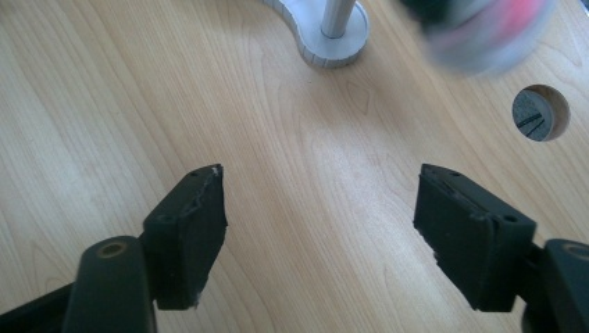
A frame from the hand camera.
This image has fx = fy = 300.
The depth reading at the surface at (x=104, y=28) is 25.3 centimetres.
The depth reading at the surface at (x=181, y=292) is 7.1 centimetres.
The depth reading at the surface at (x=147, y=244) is 6.7 centimetres.
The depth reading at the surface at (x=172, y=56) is 25.1 centimetres.
